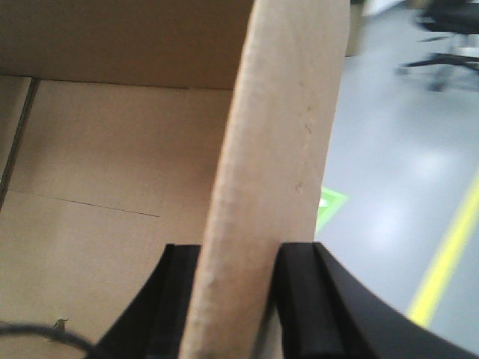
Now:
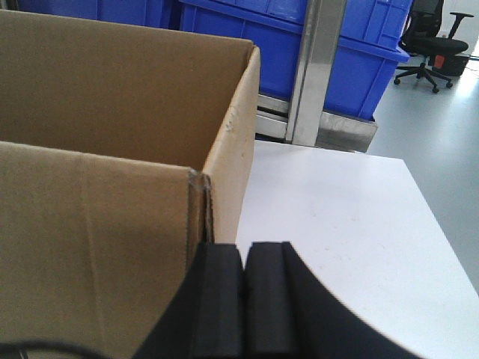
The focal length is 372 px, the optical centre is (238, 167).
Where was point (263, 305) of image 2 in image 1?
on the gripper
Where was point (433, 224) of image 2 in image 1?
out of view
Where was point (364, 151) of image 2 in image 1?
out of view
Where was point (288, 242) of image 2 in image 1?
[415, 324]
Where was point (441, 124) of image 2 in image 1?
out of view
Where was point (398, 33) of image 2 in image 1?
out of view
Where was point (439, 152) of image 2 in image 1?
out of view
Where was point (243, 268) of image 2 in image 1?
on the gripper
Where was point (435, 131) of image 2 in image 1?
out of view
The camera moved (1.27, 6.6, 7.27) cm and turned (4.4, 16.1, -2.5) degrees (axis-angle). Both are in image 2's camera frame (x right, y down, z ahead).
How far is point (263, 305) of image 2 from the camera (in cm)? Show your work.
In image 1: it moves with the camera, so can't triangulate
Depth: about 8.1 cm
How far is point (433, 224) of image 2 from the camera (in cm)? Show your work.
In image 1: out of view, so can't triangulate
Depth: about 58.8 cm
